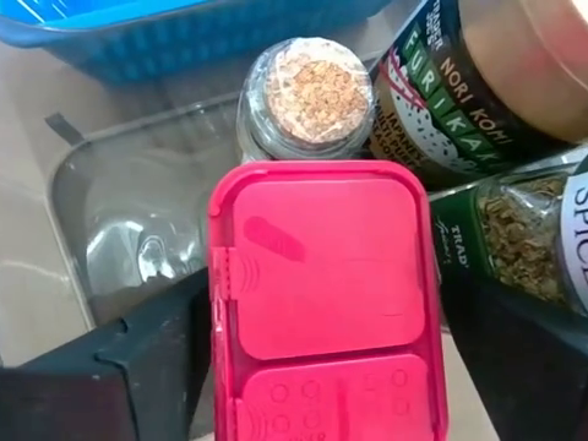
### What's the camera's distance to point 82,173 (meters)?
0.155 meters

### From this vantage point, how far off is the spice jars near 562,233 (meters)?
0.075 meters

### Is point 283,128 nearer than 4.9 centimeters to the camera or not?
no

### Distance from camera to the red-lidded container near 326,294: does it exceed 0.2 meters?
no

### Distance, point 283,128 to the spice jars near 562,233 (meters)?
0.070 meters

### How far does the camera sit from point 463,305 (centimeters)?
9.5 centimeters

